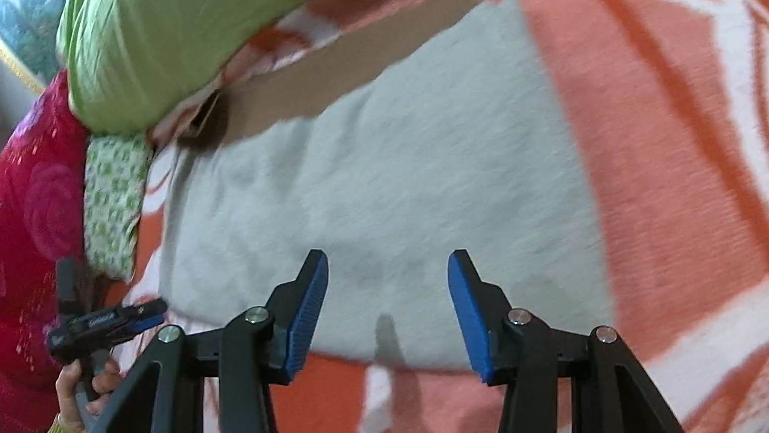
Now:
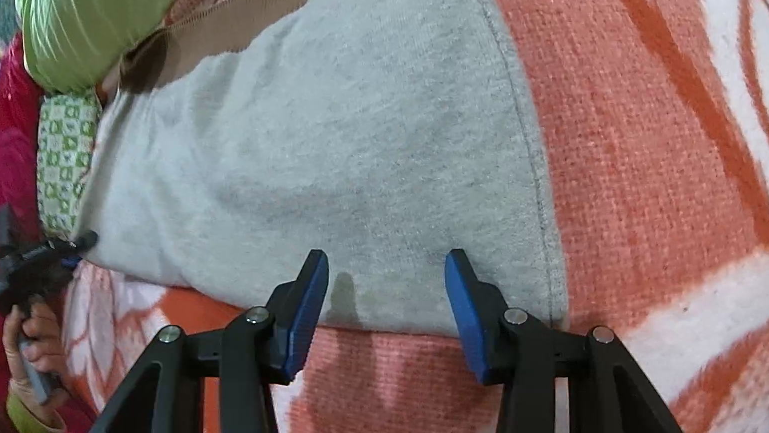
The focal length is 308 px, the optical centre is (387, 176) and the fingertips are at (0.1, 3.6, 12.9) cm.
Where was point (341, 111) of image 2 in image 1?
[422, 188]
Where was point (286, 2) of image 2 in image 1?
[356, 73]
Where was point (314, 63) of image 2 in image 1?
[392, 142]
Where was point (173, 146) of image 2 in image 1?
[247, 205]
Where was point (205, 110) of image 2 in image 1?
[284, 177]
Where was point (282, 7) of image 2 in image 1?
[353, 78]
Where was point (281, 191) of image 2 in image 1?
[372, 257]
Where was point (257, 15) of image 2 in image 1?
[326, 83]
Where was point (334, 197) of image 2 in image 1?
[420, 265]
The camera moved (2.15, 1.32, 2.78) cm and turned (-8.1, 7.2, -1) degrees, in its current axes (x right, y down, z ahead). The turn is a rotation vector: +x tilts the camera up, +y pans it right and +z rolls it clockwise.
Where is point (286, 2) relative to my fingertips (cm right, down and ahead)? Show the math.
Same point in image 1: (356, 73)
Lens distortion: too large to triangulate
Depth by eye ≈ 22.3 cm
Right of the camera ≈ -8.6 cm
Down from the camera ≈ -14.9 cm
From the fingertips = (right, down, depth) - fingertips = (-8.6, -14.9, 22.3) - (0.1, 3.6, 12.9) = (-8.7, -18.5, 9.4) cm
Is that point where the fingertips would close? no
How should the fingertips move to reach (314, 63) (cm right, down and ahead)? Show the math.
Same point in image 1: (392, 142)
Lens distortion: too large to triangulate
Depth by eye ≈ 16.5 cm
Right of the camera ≈ -4.2 cm
Down from the camera ≈ -6.4 cm
From the fingertips = (right, down, depth) - fingertips = (-4.2, -6.4, 16.5) - (0.1, 3.6, 12.9) = (-4.3, -10.0, 3.6) cm
Is that point where the fingertips would close? no
